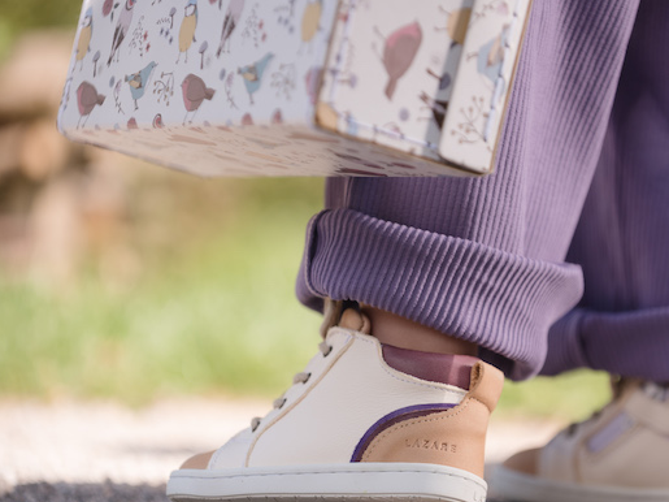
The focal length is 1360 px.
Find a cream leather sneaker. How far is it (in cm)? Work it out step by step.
Location: (357, 440)
Endpoints: (168, 489), (495, 403)
Size in pixels = √((495 − 168)² + (489 − 403)²) = 338 px
Real size ≈ 16.4 cm
Distance from the camera = focal length × real size / size in pixels = 1360 × 16.4 / 338 = 66.0 cm
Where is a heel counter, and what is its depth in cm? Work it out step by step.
Location: (444, 431)
Endpoints: (363, 462), (502, 388)
Size in pixels = √((502 − 363)² + (462 − 388)²) = 157 px
Real size ≈ 7.6 cm
Distance from the camera = focal length × real size / size in pixels = 1360 × 7.6 / 157 = 65.8 cm
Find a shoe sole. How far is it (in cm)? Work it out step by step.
Location: (334, 492)
Endpoints: (168, 492), (485, 494)
Size in pixels = √((485 − 168)² + (494 − 492)²) = 317 px
Real size ≈ 15.1 cm
Distance from the camera = focal length × real size / size in pixels = 1360 × 15.1 / 317 = 64.8 cm
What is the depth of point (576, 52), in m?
0.69
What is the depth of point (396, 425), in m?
0.66
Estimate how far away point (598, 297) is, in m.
0.83
